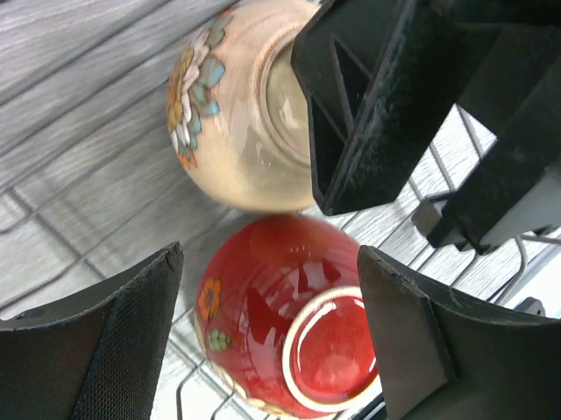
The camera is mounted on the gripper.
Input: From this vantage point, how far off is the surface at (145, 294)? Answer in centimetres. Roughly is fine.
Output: about 11 centimetres
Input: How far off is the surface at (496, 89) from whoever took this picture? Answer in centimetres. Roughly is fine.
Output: about 12 centimetres
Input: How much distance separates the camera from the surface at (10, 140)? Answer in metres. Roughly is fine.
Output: about 0.17 metres
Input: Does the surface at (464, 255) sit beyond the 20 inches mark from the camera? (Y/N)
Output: N
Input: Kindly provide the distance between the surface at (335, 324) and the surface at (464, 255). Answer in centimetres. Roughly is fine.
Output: about 21 centimetres
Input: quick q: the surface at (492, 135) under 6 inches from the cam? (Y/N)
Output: N
